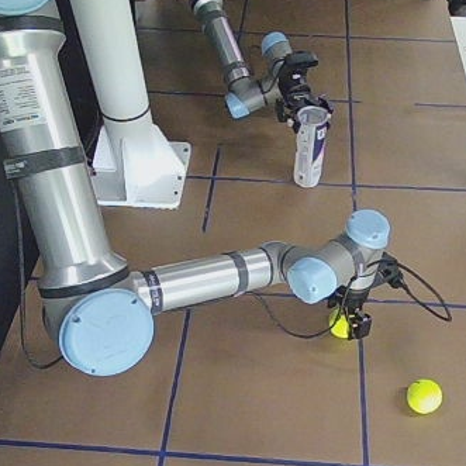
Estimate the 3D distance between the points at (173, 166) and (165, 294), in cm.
71.7
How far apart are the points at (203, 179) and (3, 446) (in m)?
0.85
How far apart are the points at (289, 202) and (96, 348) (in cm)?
90.2
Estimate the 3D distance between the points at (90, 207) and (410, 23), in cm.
183.8
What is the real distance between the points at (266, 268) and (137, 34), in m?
0.64
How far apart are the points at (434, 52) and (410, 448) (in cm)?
149.5
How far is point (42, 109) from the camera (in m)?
0.58
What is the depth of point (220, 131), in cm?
159.7
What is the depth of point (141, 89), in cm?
123.4
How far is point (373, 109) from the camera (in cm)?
168.3
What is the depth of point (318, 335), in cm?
117.8
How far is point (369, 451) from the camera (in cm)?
102.6
